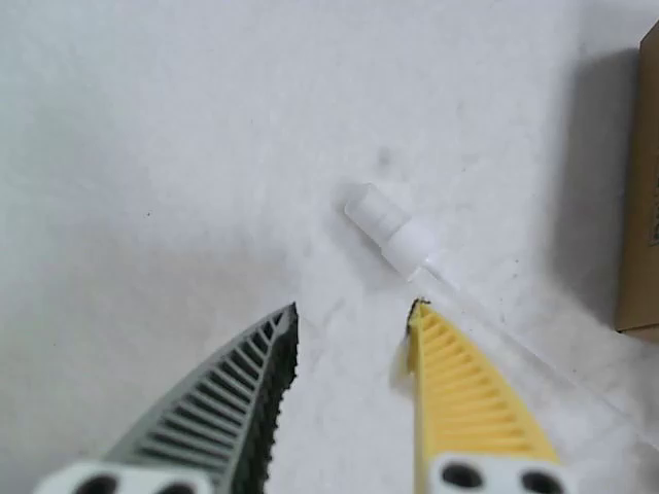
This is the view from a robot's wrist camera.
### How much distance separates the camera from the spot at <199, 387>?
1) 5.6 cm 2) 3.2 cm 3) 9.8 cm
3) 9.8 cm

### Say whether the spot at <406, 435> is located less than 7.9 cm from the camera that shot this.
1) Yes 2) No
2) No

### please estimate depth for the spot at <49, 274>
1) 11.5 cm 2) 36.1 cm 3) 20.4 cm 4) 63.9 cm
3) 20.4 cm

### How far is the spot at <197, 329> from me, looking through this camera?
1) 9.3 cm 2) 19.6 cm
2) 19.6 cm

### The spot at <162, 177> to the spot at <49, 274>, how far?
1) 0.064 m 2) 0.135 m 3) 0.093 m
1) 0.064 m

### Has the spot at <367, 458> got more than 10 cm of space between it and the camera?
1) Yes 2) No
1) Yes

